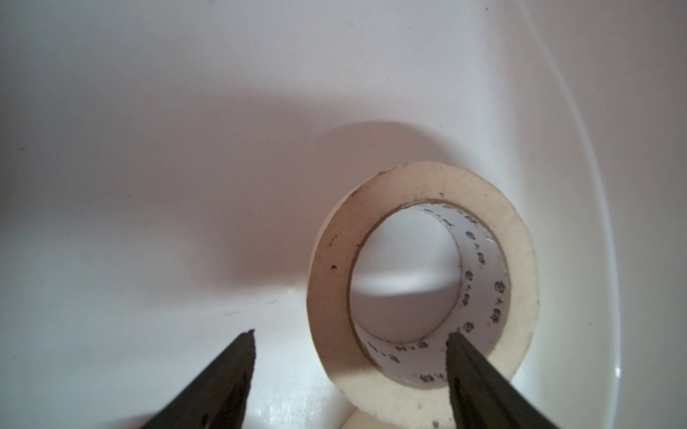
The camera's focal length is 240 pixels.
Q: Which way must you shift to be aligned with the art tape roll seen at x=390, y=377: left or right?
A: Right.
